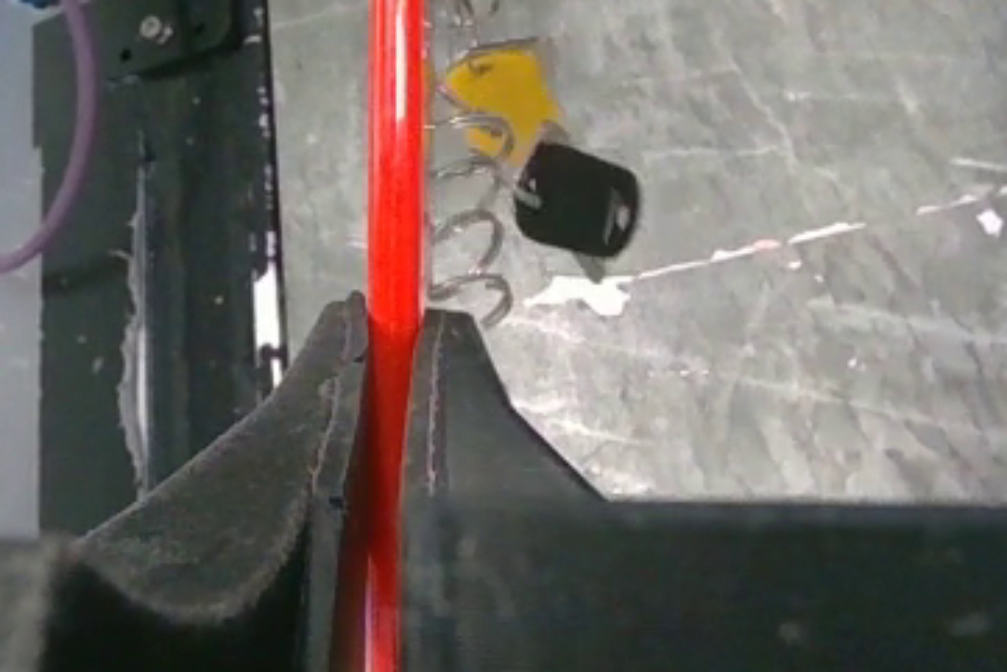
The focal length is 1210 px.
1. If each object's y is its pixel distance from the top edge of the image, which is nearer zero, the black-headed key near <576, 199> or the red curved strip?
the red curved strip
2. From the camera, which is not to the left of the other, the black-headed key near <576, 199> or the red curved strip?
the black-headed key
3. Suppose the brass key near <503, 98> were placed in the red curved strip's spot. Would it appear larger in the camera image than it does now?
yes
4. In a depth map where nearer surfaces are rendered brighter, which of the black-headed key near <576, 199> or the red curved strip would appear darker?
the black-headed key
